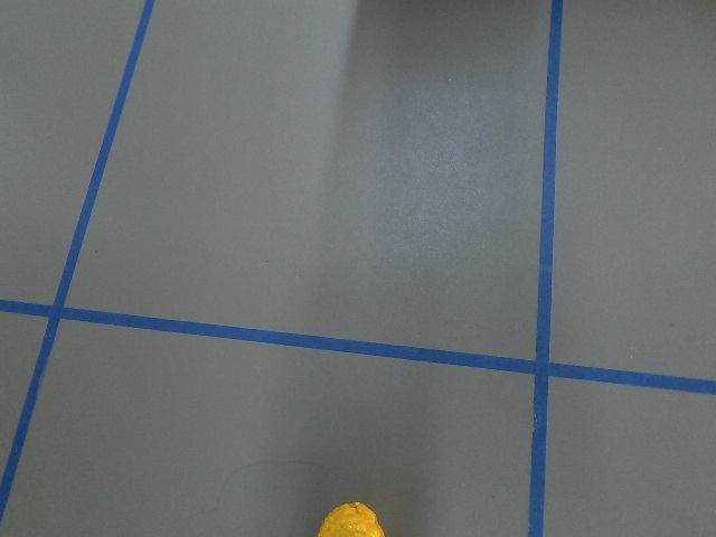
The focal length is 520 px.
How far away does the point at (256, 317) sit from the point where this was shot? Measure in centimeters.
~42.3 centimeters
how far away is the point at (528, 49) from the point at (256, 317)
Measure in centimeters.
~33.8 centimeters
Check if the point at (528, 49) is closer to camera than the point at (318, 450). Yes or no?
no
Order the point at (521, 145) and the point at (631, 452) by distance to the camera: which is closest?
the point at (631, 452)
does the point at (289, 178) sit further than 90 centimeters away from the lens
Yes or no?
no
